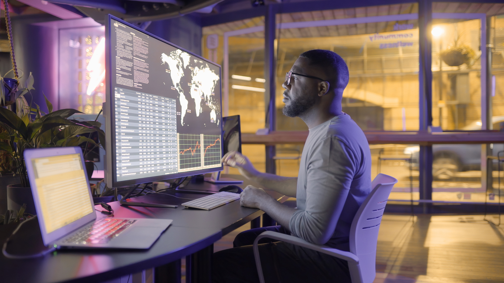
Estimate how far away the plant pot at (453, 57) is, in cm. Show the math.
Edge pixels: (440, 56), (464, 56)
Actual size ~ 34.1 cm
Size in the image = 464 - 440 = 24 px
Focal length ~ 310 px
Distance from the camera = focal length * actual size / size in the image = 310 * 34.1 / 24 = 440.5 cm
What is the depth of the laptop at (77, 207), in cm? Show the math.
Edge pixels: (37, 220), (172, 220)
Actual size ~ 32.1 cm
Size in the image = 172 - 37 = 135 px
Distance from the camera = focal length * actual size / size in the image = 310 * 32.1 / 135 = 73.7 cm
